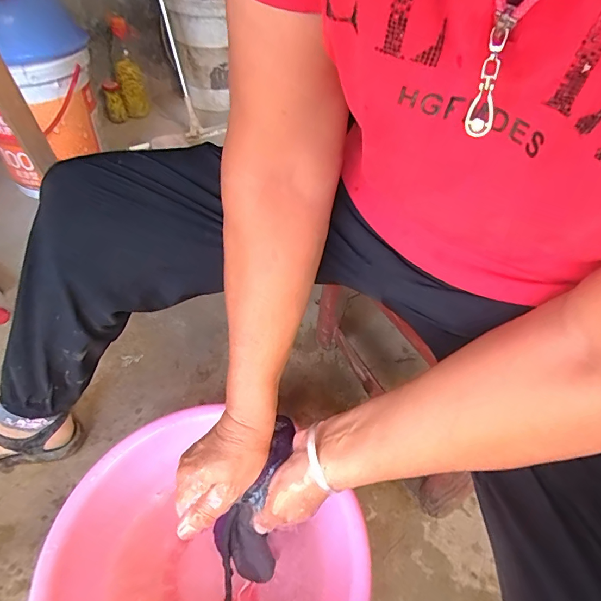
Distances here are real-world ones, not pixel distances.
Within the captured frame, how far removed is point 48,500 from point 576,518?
2.241ft

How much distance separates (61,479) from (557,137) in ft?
2.469

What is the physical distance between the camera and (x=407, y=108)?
0.676 ft

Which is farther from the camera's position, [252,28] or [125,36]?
[125,36]

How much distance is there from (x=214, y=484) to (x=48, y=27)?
1177mm

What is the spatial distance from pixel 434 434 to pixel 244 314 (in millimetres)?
174

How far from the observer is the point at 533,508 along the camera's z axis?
0.259 meters

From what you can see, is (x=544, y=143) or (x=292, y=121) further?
(x=292, y=121)

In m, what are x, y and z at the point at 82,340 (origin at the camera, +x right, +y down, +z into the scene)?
(-0.283, 0.052, 0.540)

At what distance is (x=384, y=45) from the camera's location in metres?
0.188

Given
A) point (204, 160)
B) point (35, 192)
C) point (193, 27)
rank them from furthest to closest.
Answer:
point (193, 27) → point (35, 192) → point (204, 160)

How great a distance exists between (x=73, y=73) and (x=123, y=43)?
0.465 meters

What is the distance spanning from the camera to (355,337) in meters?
0.859

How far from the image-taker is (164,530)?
590 mm

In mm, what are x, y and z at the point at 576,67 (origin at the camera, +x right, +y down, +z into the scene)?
(101, -86, 156)

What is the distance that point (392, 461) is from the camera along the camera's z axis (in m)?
0.319

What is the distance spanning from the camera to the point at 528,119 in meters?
0.186

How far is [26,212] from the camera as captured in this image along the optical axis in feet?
4.001

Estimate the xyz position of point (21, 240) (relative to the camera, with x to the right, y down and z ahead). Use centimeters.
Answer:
(-77.8, -16.7, 115.6)

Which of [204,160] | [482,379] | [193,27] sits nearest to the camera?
[482,379]

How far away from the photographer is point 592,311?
0.232m

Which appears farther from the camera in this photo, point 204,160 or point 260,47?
point 204,160

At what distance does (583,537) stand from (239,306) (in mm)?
269
